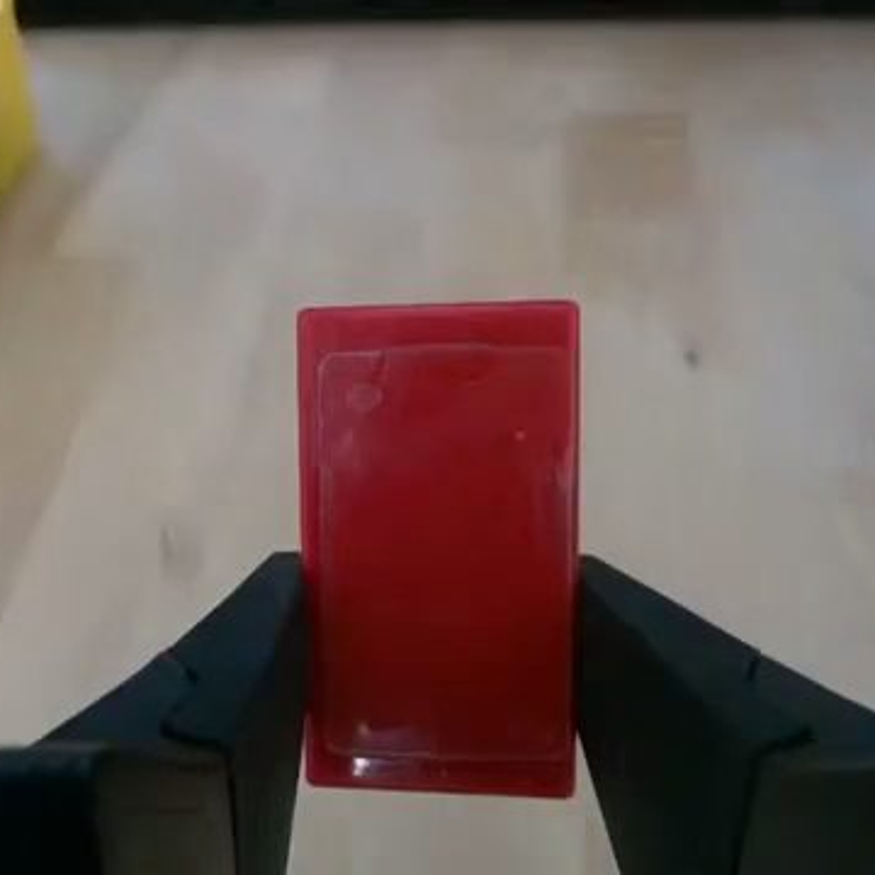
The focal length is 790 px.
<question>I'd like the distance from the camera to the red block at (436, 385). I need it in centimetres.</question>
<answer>The red block at (436, 385) appears at a camera distance of 9 centimetres.</answer>
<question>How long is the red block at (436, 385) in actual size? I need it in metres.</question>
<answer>At full length, the red block at (436, 385) measures close to 0.06 metres.</answer>
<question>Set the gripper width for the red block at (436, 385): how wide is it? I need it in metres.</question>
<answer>The breadth of the red block at (436, 385) is about 0.03 metres.</answer>
